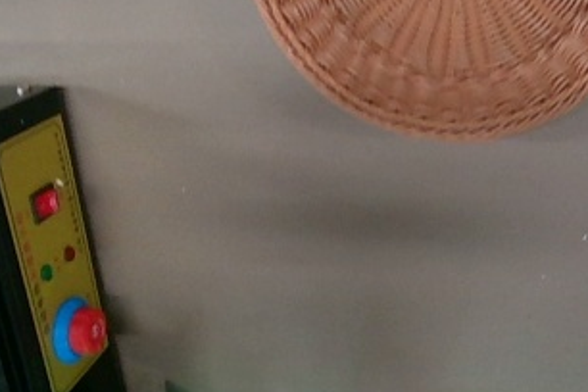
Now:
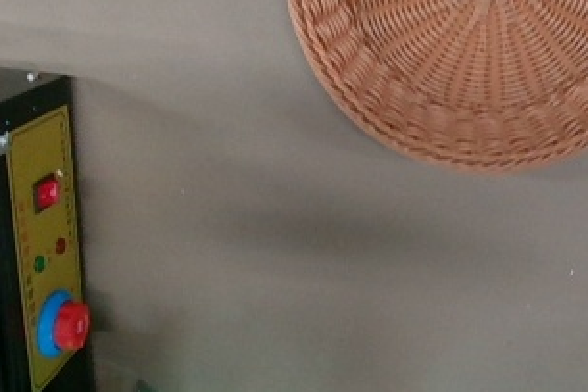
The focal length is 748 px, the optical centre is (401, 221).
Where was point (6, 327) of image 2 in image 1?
[18, 337]
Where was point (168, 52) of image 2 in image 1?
[150, 52]
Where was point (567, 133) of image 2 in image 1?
[555, 89]
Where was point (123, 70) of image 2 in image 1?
[110, 74]
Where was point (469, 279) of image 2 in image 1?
[479, 253]
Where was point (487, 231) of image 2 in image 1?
[490, 202]
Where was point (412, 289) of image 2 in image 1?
[421, 268]
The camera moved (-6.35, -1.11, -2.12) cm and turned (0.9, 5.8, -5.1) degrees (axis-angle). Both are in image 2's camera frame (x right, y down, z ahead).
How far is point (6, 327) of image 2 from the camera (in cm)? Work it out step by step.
Match in image 1: (18, 337)
Lens distortion: small
Without the rotation = (18, 337) rotated by (-0.9, -5.8, 5.1) degrees = (-94, 316)
Parallax in x = -94 - 6 = -100 px
Pixels from centre = -94 - 401 = -495 px
Depth = (focal length * move right - pixels from centre * move ahead) / parallax = (748 * (-6.35) - (-495) * (-2.12)) / (-100) = (-4749.8 - 1049.4) / (-100) = -5799.2 / (-100) = 58.0 cm
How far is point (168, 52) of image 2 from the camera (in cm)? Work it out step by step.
Match in image 1: (150, 52)
Lens distortion: small
Without the rotation = (150, 52) rotated by (-0.9, -5.8, 5.1) degrees = (80, 32)
Parallax in x = 80 - 168 = -88 px
Pixels from centre = 80 - 401 = -321 px
Depth = (focal length * move right - pixels from centre * move ahead) / parallax = (748 * (-6.35) - (-321) * (-2.12)) / (-88) = (-4749.8 - 680.52) / (-88) = -5430.32 / (-88) = 61.7 cm
